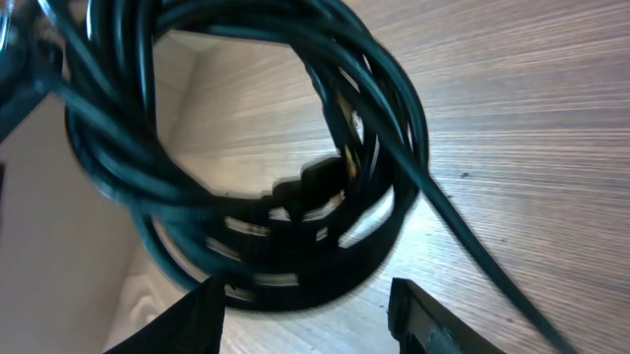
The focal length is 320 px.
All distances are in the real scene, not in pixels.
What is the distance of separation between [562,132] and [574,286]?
0.104 meters

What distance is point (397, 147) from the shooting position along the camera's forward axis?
0.378 feet

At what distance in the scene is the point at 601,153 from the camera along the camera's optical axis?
0.205m

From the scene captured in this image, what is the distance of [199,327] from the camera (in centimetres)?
7.3

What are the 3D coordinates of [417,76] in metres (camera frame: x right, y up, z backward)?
(0.108, 0.102, -0.323)

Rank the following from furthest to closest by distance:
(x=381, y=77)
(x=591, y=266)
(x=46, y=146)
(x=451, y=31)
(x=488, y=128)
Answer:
1. (x=46, y=146)
2. (x=451, y=31)
3. (x=488, y=128)
4. (x=591, y=266)
5. (x=381, y=77)

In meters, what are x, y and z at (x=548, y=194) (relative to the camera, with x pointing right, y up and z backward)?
(0.164, -0.012, -0.219)

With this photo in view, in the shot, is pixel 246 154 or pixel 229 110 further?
pixel 229 110

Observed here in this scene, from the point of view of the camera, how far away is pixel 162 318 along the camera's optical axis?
0.218 ft

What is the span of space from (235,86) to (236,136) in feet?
0.403

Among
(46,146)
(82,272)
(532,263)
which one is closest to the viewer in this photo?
(532,263)

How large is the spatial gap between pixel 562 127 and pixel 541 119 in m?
0.015

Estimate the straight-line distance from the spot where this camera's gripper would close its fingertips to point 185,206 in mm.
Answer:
47

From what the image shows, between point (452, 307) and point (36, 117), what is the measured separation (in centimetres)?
80.9

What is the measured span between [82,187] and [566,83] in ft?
2.768

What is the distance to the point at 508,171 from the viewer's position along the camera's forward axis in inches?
9.47

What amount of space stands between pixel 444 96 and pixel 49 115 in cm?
76.1

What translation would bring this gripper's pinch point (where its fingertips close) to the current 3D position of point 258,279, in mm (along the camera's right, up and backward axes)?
(-18, -1, -16)

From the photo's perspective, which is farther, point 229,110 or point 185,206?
point 229,110

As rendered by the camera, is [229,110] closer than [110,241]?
Yes

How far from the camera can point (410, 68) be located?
0.332 metres

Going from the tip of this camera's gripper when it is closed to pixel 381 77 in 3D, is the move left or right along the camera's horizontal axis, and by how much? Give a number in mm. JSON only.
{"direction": "right", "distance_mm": 26}

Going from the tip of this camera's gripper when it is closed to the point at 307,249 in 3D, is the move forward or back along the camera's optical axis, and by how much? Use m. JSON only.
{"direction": "forward", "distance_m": 0.022}

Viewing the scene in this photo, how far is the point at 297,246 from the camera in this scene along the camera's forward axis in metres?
0.116

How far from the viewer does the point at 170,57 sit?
2.604 ft

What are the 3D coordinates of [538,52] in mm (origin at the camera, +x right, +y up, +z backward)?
(178, 97, -248)

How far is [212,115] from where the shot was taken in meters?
0.666
